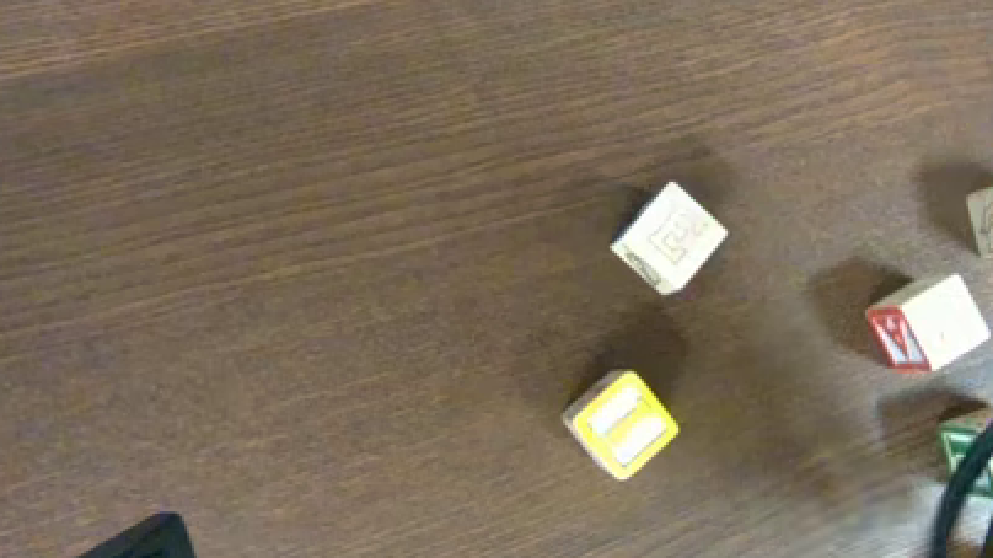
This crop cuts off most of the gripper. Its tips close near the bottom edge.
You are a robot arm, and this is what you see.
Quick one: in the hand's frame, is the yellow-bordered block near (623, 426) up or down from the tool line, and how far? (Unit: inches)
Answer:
Down: 4.2 inches.
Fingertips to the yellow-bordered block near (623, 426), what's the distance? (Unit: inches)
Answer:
Roughly 7.8 inches.
